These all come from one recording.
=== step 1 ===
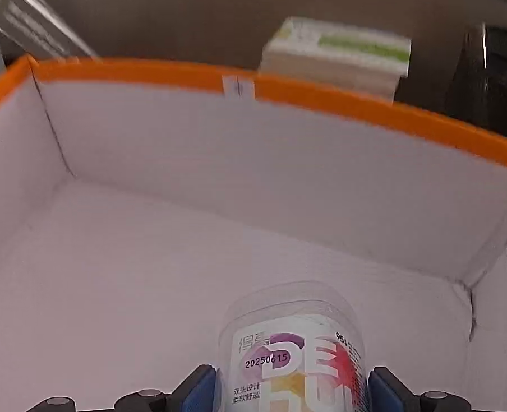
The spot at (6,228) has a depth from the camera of 0.236 m.
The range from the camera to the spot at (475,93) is 0.209 m.
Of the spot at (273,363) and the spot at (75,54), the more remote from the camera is the spot at (75,54).
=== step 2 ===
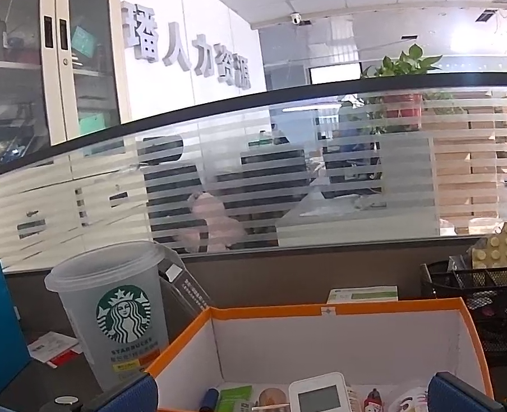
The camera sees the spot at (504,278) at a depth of 0.448 m.
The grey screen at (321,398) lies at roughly 0.341 m from the camera.
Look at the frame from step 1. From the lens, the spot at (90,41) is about 0.354 m away.
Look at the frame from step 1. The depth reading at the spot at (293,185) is 0.207 m.
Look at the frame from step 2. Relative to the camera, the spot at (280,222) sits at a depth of 0.580 m.
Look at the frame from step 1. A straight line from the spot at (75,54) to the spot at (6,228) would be 0.139 m long.
